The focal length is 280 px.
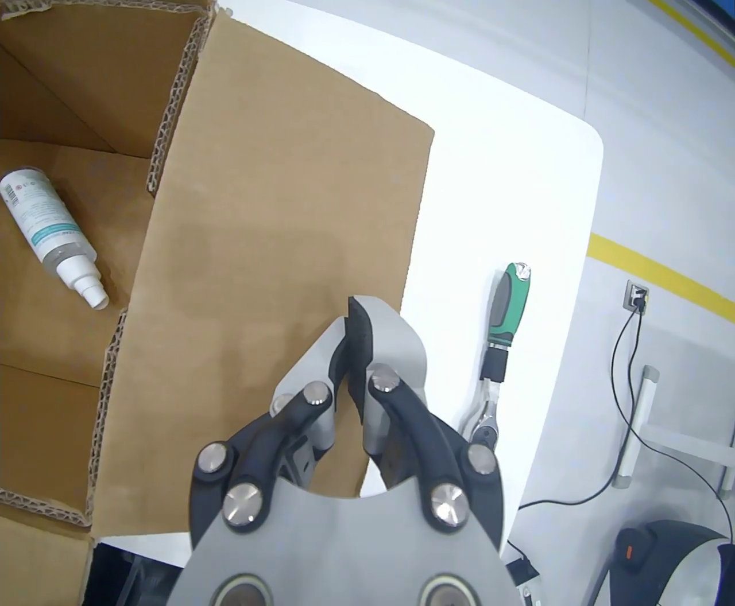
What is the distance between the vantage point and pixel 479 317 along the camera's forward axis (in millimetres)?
293

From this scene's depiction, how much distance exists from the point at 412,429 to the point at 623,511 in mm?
1463

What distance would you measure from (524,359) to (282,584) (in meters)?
0.31

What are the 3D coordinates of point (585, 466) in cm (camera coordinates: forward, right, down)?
(92.8, 77.3, 56.7)

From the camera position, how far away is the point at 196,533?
62mm

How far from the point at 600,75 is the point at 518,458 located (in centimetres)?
167.7

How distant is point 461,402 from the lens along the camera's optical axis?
0.29 metres

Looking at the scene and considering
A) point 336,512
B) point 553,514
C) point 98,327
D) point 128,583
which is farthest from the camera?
point 553,514

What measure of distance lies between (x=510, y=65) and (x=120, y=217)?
1.43 m

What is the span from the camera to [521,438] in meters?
0.30

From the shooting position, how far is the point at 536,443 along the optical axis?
0.976ft

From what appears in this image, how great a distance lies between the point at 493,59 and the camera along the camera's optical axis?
102.2cm

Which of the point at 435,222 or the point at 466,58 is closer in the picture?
the point at 435,222

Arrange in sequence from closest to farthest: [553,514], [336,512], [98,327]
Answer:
[336,512]
[98,327]
[553,514]

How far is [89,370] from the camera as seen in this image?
0.24 m

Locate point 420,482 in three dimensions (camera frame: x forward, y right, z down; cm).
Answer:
(6.4, 1.3, 4.2)

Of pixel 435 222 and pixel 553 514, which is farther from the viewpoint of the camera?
pixel 553 514

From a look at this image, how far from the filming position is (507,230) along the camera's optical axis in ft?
0.98

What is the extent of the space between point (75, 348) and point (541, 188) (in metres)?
0.50

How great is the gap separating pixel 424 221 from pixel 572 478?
3.730 feet

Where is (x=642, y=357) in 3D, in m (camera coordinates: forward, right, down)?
(0.994, 1.055, 0.200)

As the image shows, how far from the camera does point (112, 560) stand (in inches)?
20.02

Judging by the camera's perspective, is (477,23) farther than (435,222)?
Yes
